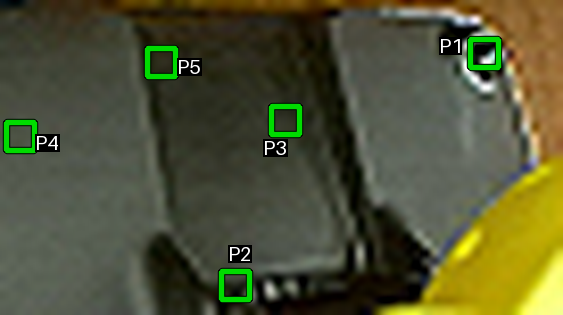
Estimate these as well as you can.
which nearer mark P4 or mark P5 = mark P4
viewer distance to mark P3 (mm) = 669
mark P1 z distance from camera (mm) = 769
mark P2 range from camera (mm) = 589
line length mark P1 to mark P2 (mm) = 361
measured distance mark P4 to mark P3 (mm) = 246
